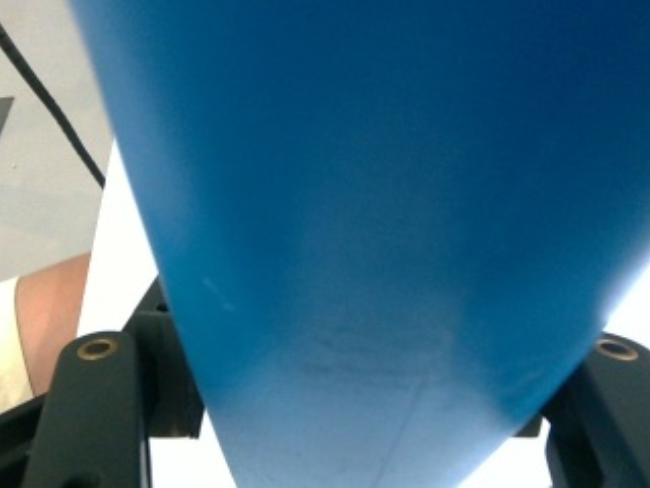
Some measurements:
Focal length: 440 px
<question>Which one's further back, the spot at pixel (456, 419) or the spot at pixel (143, 112)? Use a full sentence.</question>
<answer>In terms of distance to the camera, between the spot at pixel (456, 419) and the spot at pixel (143, 112) the larger belongs to the spot at pixel (456, 419).</answer>
